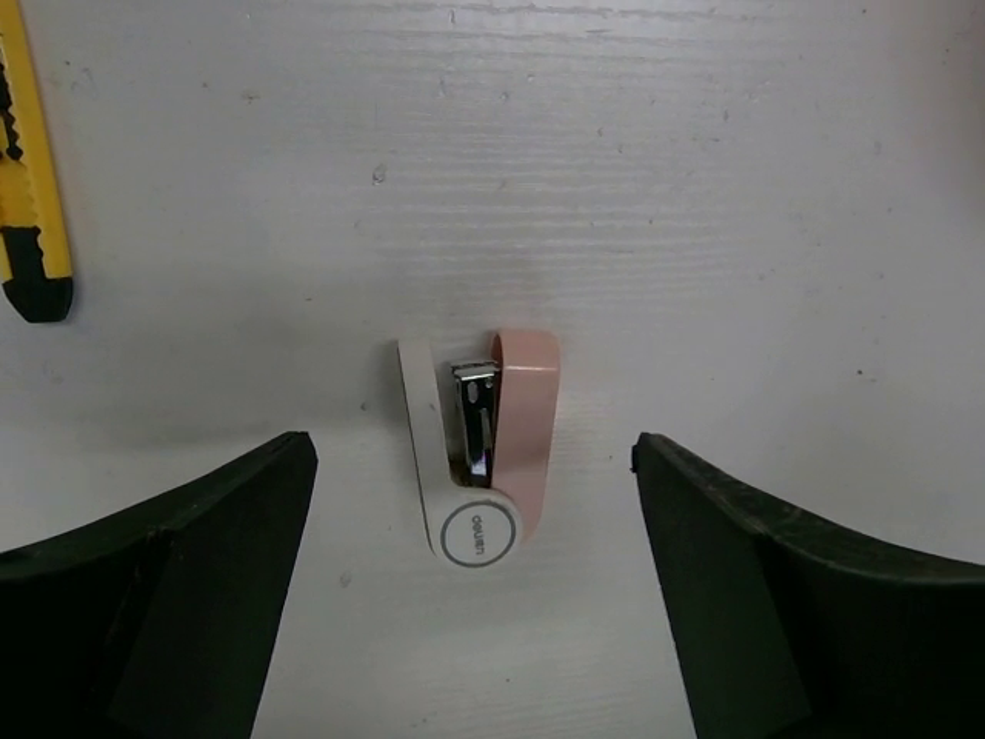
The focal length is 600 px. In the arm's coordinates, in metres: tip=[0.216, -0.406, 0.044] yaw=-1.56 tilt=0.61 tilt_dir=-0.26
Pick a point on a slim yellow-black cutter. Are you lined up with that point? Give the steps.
Slim yellow-black cutter: at (36, 260)
Going straight down, the gripper lands at: (466, 427)
Offset right in the picture ~ -0.100 m
Offset up in the picture ~ 0.045 m
Picture right, in the arm's axes = (cos(yaw), sin(yaw)) = (cos(-1.56), sin(-1.56)) = (0.011, -1.000)
Picture up, in the arm's axes = (-sin(yaw), cos(yaw)) = (1.000, 0.011)
Move = offset right * picture right + offset up * picture up = -0.100 * (0.011, -1.000) + 0.045 * (1.000, 0.011) = (0.044, 0.100) m
Target = tip + move = (0.216, -0.406) + (0.044, 0.100) = (0.260, -0.306) m
Distance to move = sqrt(0.044**2 + 0.100**2) = 0.109 m
Lined up (within 0.02 m)? 0.109 >= 0.02, so no
